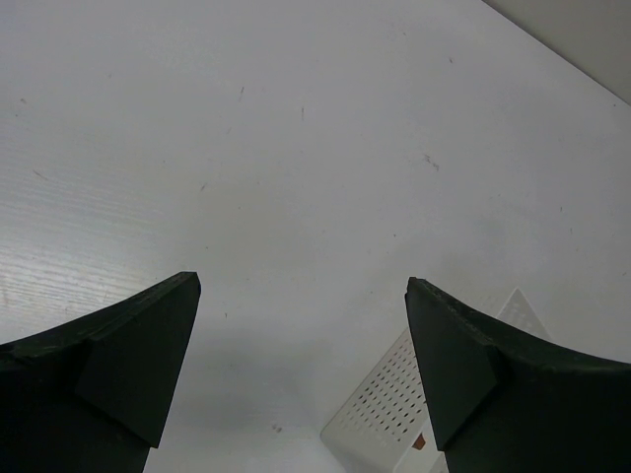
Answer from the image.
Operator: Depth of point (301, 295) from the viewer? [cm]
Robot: 35.4 cm
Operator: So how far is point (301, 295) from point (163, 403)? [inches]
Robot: 9.4 in
